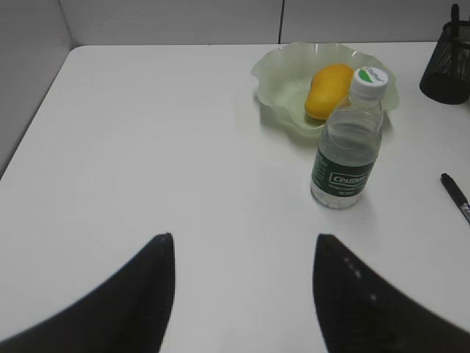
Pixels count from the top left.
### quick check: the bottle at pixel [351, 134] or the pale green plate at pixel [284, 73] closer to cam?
bottle

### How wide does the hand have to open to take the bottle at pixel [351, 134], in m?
0.058

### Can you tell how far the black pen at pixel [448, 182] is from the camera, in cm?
45.6

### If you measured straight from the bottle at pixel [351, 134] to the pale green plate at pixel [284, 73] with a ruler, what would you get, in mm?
268

